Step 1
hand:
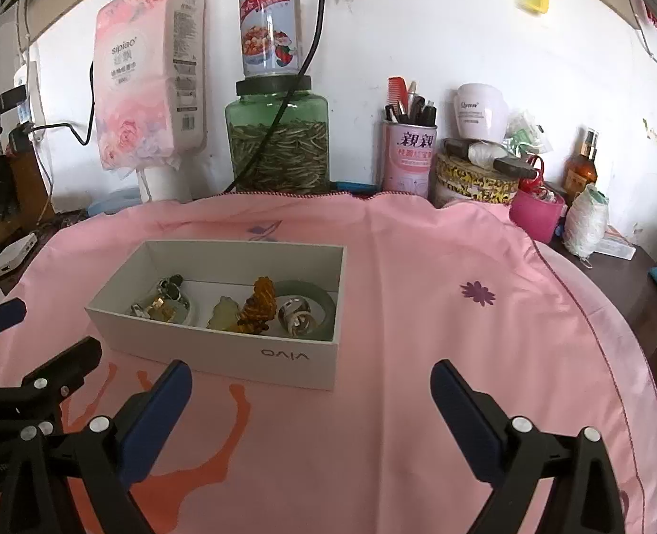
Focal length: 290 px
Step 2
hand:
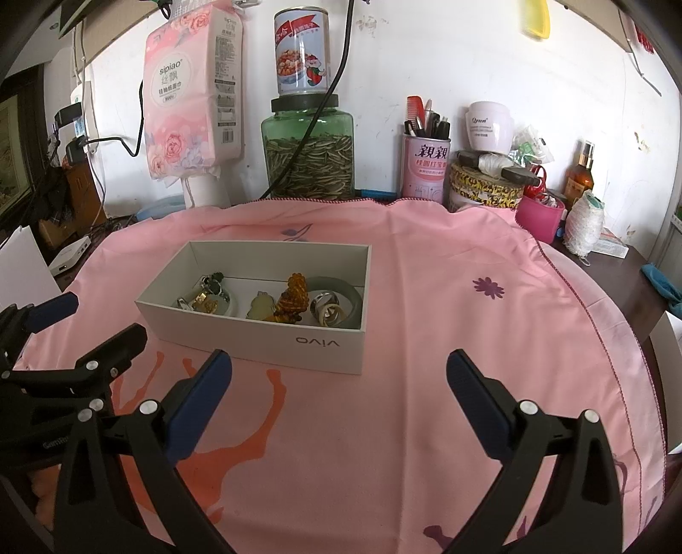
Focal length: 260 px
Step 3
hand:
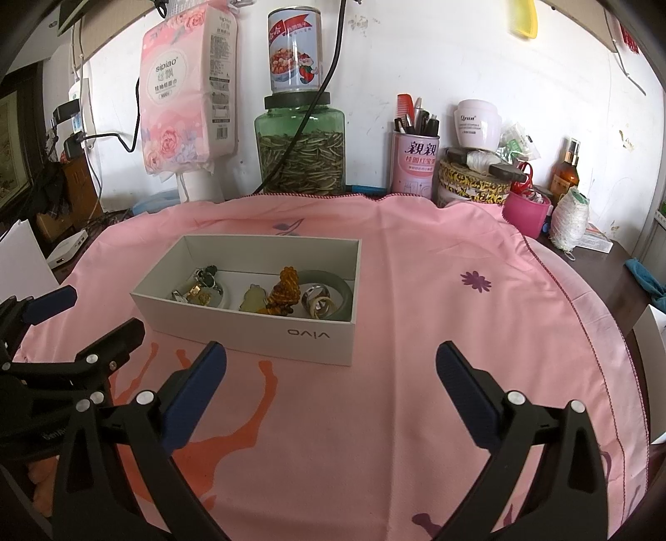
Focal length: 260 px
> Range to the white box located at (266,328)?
Around 15.8 cm.
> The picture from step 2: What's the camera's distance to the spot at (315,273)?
24.0 cm or so.
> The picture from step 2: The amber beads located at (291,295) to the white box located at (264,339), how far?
My estimate is 5.0 cm.
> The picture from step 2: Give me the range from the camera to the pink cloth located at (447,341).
19.0 cm, roughly.
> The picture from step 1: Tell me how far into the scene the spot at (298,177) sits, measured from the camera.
That's 31.0 cm.
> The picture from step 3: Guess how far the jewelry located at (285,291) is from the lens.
20.0 cm.
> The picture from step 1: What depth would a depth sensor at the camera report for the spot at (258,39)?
The spot at (258,39) sits about 21.9 cm away.
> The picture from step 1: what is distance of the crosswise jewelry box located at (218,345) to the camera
15.4 cm or so.
